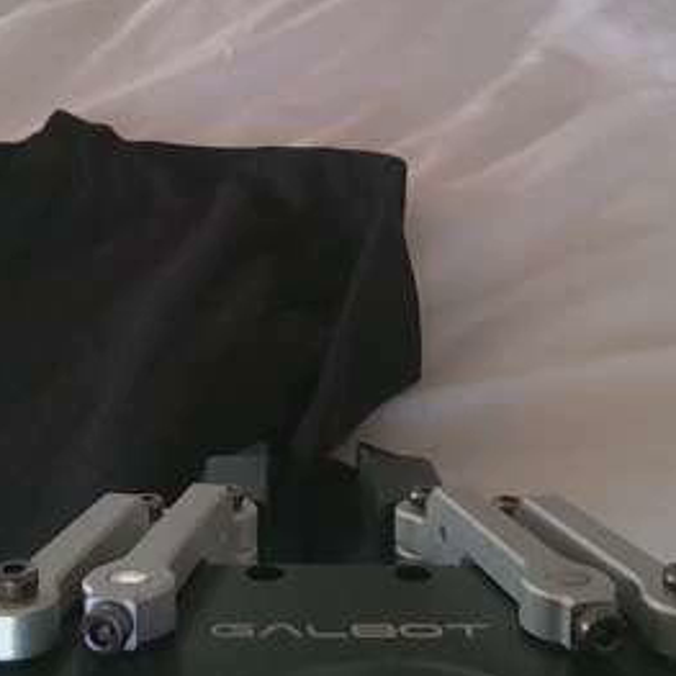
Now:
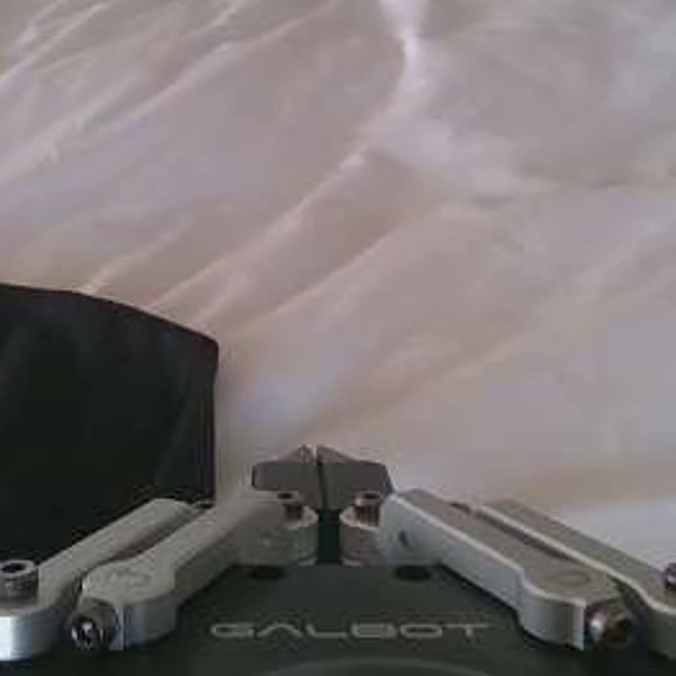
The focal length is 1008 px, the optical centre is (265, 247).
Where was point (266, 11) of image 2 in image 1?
out of view
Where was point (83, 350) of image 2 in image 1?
[297, 197]
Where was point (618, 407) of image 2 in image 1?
out of view
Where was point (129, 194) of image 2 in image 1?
[309, 82]
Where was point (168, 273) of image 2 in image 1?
[361, 145]
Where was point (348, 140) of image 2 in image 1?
[521, 39]
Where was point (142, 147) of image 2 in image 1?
[314, 45]
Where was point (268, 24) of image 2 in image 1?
out of view
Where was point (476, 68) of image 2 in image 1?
out of view
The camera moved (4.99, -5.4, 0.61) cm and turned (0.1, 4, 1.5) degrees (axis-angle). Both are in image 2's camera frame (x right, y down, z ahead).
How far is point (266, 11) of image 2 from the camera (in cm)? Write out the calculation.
Match in image 1: out of view, so can't triangulate
Depth by eye ≈ 73.2 cm
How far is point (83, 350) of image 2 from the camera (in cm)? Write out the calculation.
Match in image 1: (297, 197)
Lens distortion: small
With the camera's turn undone = (297, 197) rotated by (-0.1, -4, -1.5) degrees = (225, 199)
Disparity in y = 199 - 350 = -151 px
Pixels from centre = 199 - 247 = -48 px
Depth = (focal length * move down - pixels from centre * move ahead) / disparity = (1008 * (-5.4) - (-48) * 0.61) / (-151) = (-5443.2 - (-29.28)) / (-151) = -5413.92 / (-151) = 35.9 cm
